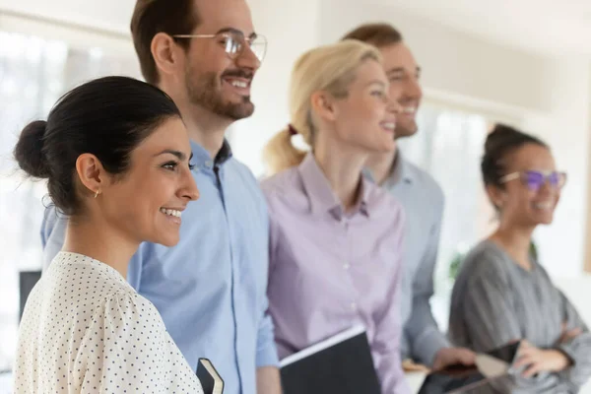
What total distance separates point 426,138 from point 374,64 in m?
3.69

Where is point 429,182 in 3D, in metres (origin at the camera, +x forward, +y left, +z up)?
(2.24, -0.42, 0.04)

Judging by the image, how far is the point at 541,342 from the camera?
79.2 inches

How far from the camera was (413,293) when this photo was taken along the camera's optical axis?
2.13 meters

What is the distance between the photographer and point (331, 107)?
5.80 feet

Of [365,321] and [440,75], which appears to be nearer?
[365,321]

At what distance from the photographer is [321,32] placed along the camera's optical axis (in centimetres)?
401

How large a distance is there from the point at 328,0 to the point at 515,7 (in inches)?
48.7

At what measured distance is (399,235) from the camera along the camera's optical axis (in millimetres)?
1830

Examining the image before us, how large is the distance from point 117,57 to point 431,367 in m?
2.38

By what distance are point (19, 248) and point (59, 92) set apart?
0.77m

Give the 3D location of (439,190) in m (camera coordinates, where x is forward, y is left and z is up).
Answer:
(2.25, -0.46, 0.02)

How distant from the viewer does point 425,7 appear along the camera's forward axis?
4543 mm

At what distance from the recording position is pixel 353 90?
1743mm

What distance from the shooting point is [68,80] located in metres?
3.45

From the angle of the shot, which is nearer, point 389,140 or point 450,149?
point 389,140

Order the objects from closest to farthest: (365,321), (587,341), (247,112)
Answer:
(247,112) → (365,321) → (587,341)

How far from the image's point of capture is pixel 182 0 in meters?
1.30

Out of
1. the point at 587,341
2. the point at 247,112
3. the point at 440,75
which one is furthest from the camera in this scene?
the point at 440,75

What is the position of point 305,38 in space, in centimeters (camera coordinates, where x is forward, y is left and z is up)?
(395, -6, 88)

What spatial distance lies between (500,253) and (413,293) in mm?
282

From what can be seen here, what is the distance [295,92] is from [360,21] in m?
2.63

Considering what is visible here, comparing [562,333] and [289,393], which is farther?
[562,333]
